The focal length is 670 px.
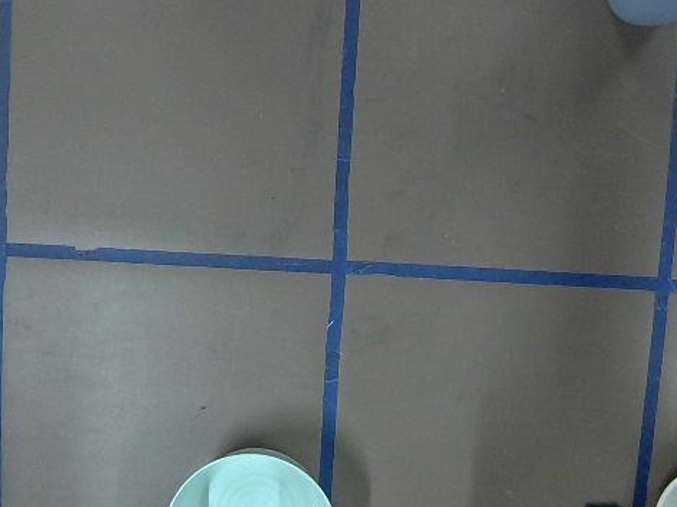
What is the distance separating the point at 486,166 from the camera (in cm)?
48.3

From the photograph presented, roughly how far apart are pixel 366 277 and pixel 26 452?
28.4cm

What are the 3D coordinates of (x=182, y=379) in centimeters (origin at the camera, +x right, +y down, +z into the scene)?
(-11.5, 9.3, 48.7)

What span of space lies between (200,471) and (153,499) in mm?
66

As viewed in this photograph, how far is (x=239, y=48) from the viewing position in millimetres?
474

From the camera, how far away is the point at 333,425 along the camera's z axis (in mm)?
492

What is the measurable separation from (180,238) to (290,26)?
0.168 meters

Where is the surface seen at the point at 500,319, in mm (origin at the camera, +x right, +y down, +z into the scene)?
(118, 48, 490)

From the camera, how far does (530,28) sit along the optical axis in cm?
47.8

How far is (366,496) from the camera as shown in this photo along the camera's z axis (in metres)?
0.495

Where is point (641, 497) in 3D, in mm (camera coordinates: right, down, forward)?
(228, 184, 500)

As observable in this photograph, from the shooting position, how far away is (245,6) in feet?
1.548

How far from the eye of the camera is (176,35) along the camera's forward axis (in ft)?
1.550

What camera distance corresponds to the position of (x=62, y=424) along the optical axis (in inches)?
19.17

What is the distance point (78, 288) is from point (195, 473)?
158mm

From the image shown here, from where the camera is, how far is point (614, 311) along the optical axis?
0.491 m

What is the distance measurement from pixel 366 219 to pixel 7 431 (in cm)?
30.7

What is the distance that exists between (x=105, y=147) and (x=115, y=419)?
7.81 inches
